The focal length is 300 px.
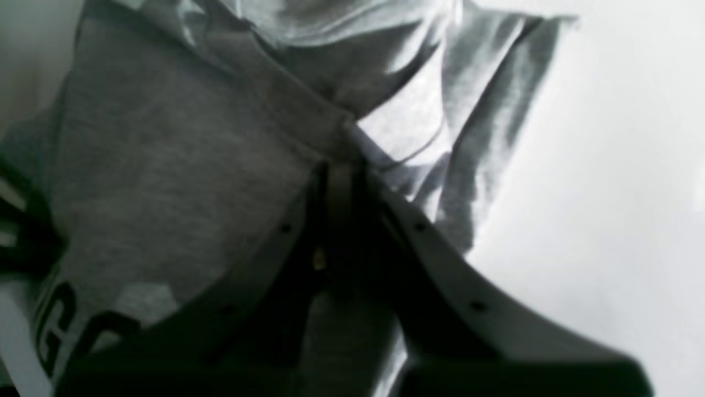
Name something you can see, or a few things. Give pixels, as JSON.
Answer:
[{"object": "T-shirt", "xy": [166, 166]}, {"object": "table", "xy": [606, 166]}]

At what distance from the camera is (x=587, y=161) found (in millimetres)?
140

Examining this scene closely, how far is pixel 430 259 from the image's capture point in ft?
0.237

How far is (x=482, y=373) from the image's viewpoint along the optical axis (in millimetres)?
39

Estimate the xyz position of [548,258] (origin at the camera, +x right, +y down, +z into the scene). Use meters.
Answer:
(0.093, 0.028, 0.143)

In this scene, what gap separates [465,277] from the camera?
0.066m

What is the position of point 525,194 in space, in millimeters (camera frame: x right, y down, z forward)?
(82, -2, 143)

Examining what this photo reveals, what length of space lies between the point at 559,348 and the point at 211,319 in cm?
6.1

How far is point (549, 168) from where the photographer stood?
142 millimetres

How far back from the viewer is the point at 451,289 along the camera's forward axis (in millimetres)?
63

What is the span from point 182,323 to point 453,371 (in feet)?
0.155

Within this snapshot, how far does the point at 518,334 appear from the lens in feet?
0.171

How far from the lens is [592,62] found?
14.0 centimetres
